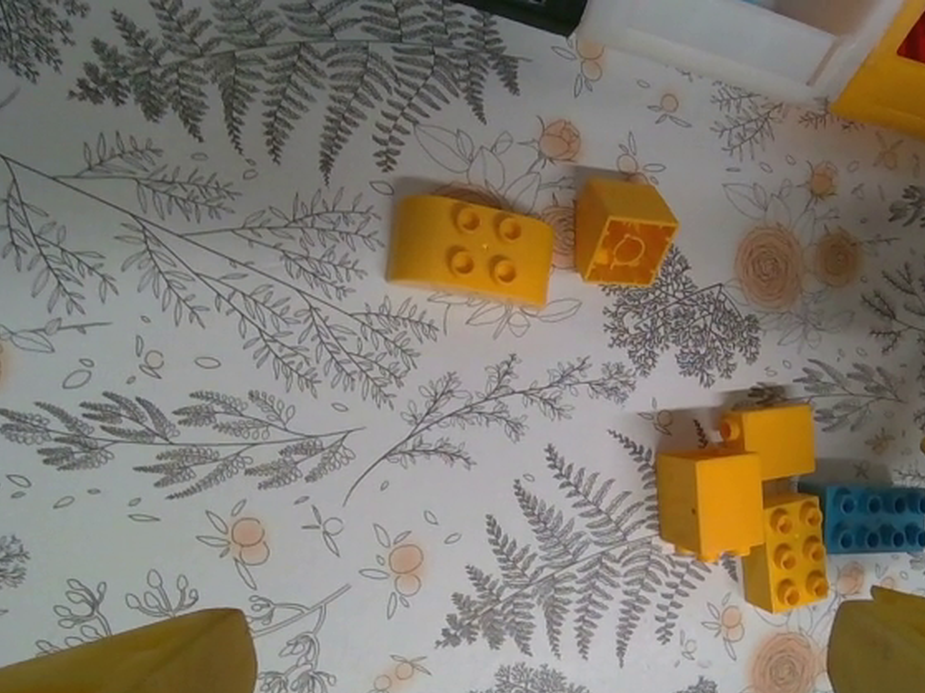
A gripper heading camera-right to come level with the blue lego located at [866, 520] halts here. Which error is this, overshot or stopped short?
Stopped short
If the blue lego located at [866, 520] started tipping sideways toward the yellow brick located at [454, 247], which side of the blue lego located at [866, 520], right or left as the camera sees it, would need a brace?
Left
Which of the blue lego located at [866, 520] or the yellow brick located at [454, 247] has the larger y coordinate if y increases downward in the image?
The blue lego
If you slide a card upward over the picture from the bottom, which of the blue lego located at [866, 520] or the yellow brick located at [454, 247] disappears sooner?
The blue lego
